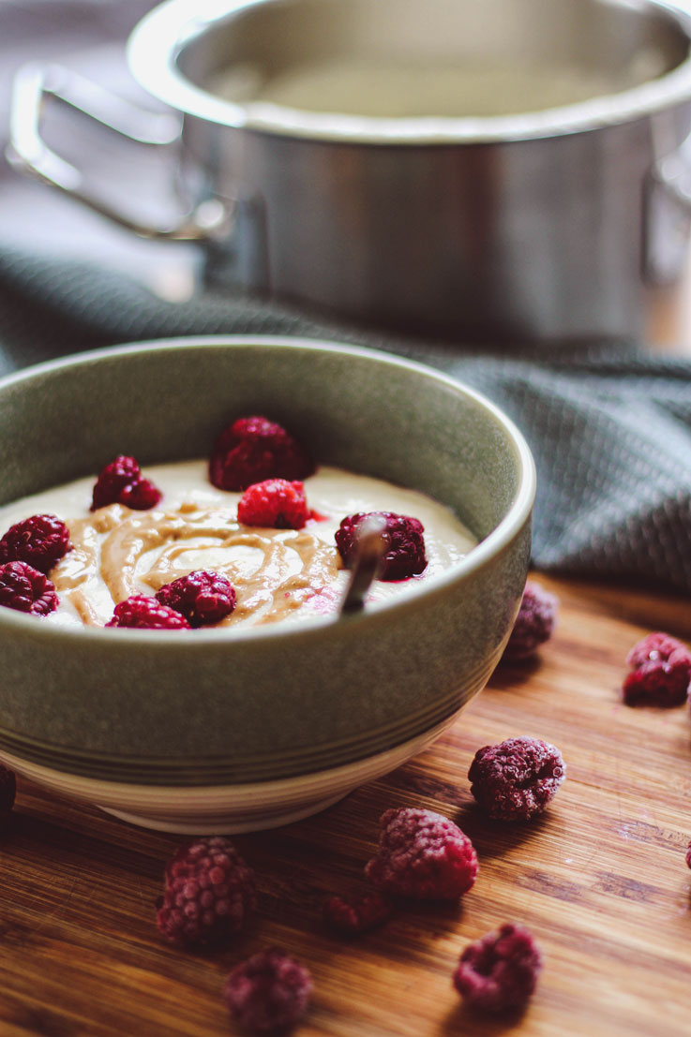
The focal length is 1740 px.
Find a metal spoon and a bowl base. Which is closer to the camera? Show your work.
Metal spoon: at (364, 562), depth ≈ 33.5 cm
Bowl base: at (224, 820), depth ≈ 37.5 cm
Compare the depths: 33.5 < 37.5
Closer: metal spoon
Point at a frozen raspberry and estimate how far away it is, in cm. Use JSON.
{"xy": [205, 893], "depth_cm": 35.3}
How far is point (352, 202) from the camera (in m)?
0.544
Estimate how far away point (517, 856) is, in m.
0.382
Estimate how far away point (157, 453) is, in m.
0.479
